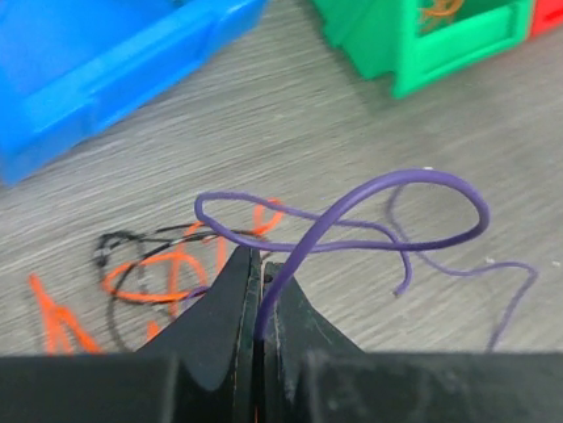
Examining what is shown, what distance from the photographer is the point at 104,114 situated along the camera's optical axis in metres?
0.24

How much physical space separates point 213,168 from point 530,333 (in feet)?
0.65

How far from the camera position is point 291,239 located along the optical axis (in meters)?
0.29

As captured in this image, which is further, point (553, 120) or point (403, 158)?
point (553, 120)

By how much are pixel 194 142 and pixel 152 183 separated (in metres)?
0.03

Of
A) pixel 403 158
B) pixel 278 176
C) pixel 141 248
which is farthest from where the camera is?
pixel 403 158

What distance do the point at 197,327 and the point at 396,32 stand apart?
0.24 m

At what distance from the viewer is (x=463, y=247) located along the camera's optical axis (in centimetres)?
32.4

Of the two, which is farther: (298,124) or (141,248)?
(298,124)

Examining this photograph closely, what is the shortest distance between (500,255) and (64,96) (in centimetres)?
25.0

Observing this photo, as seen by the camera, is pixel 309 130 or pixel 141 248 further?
pixel 309 130

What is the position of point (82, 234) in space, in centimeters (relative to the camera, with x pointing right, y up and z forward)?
(-8.9, -1.0, 25.1)

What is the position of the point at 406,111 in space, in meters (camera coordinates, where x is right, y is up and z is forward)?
(0.076, 0.062, 0.348)

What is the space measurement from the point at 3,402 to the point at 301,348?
55 millimetres

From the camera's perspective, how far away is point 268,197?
0.954ft

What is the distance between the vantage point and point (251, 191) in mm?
289

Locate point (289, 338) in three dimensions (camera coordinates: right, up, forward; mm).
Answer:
(1, -19, 88)

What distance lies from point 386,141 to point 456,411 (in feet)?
1.01

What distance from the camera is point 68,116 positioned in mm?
212

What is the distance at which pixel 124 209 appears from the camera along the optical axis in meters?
0.26

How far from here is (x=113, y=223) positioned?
258 millimetres

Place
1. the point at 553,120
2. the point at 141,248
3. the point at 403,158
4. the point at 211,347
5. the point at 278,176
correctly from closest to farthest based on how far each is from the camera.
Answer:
the point at 211,347 < the point at 141,248 < the point at 278,176 < the point at 403,158 < the point at 553,120

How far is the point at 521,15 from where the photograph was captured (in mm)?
351
